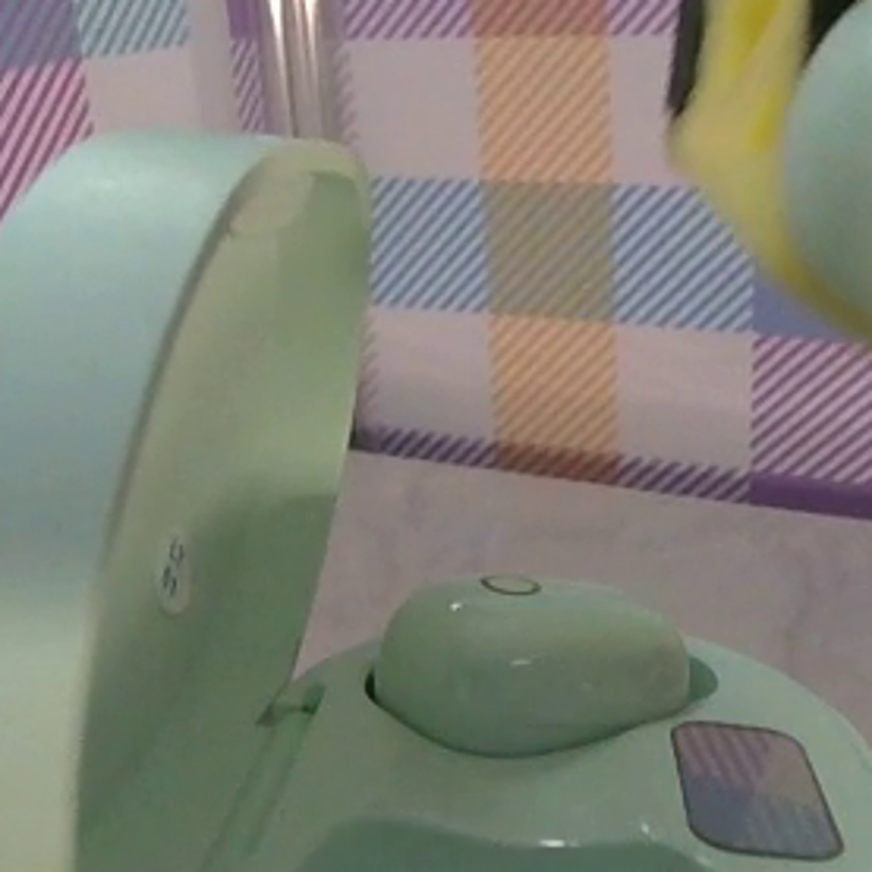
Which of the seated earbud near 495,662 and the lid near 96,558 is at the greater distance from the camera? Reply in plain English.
When the seated earbud near 495,662 and the lid near 96,558 are compared by camera distance, the farther is the seated earbud.

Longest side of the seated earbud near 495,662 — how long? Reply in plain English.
The actual length of the seated earbud near 495,662 is close to 2.1cm.

